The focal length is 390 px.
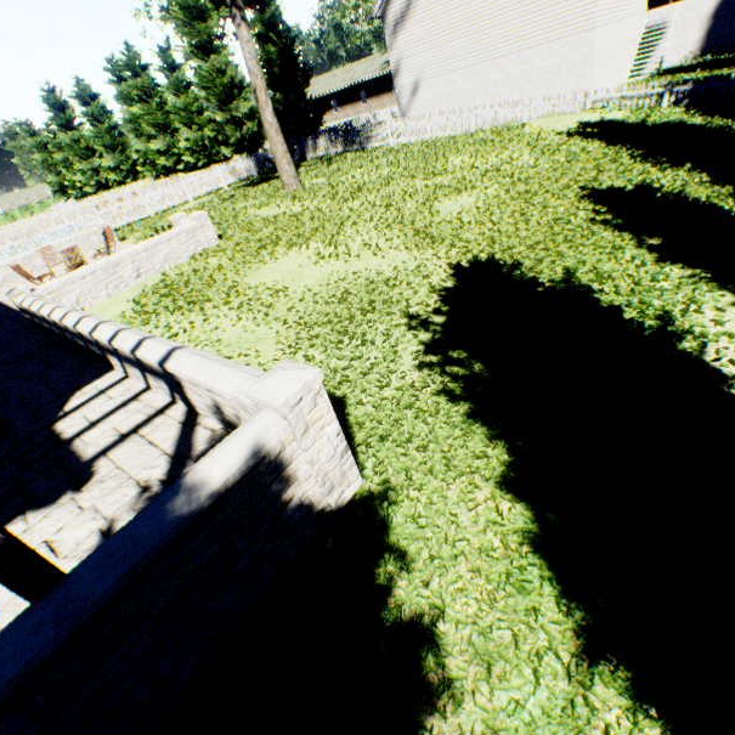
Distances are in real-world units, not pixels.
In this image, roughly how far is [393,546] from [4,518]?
402cm

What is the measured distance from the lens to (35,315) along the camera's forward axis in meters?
8.66

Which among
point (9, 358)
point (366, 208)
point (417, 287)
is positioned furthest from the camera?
point (366, 208)

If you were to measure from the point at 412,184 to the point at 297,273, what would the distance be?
6.08 metres

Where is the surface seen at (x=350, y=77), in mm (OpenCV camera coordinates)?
(-2077, -36274, 47825)

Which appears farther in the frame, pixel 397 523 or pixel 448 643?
pixel 397 523

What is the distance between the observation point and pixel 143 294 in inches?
387

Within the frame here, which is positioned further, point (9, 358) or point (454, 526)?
point (9, 358)

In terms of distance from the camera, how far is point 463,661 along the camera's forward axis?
9.19 ft

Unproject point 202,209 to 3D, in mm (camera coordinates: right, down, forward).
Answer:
(-8491, -8152, 20023)

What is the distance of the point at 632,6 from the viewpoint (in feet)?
62.6

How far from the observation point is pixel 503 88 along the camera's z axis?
18.6 metres

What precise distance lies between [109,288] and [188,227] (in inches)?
112

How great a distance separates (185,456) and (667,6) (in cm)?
3164

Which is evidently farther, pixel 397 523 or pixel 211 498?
pixel 397 523

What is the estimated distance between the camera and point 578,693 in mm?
2597

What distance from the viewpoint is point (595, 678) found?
2646 mm

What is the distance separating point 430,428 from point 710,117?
16.4 m

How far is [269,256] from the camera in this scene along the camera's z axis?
10.1 metres

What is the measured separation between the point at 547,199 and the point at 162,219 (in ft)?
65.0

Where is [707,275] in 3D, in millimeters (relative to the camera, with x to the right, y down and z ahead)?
(5560, -1511, 6217)

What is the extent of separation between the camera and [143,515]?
243 centimetres

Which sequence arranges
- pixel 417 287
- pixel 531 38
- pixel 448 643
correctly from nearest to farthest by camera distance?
pixel 448 643, pixel 417 287, pixel 531 38
